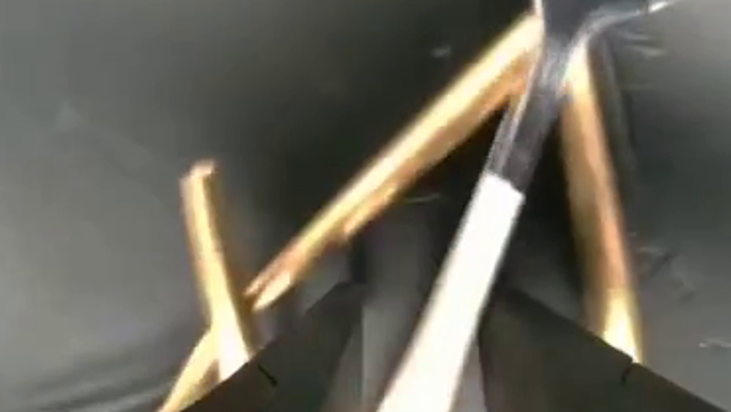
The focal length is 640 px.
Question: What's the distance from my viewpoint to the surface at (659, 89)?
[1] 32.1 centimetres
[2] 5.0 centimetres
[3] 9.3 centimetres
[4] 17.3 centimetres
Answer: 3

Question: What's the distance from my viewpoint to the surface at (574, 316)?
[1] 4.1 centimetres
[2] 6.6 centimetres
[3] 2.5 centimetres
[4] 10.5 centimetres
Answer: 4

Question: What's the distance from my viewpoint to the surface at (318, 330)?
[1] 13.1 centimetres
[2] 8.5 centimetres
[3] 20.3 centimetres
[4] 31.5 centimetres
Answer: 2

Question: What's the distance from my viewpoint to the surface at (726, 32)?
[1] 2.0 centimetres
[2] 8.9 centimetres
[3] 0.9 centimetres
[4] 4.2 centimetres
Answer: 2

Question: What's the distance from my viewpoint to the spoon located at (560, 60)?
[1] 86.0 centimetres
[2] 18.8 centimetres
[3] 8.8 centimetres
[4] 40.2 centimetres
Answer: 3

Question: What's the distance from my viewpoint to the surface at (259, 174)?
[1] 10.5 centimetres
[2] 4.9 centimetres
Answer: 1

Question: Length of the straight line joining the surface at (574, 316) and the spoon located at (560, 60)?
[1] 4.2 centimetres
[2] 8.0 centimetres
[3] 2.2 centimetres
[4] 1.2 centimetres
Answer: 1

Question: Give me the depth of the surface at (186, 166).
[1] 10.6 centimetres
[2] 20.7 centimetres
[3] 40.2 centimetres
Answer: 1

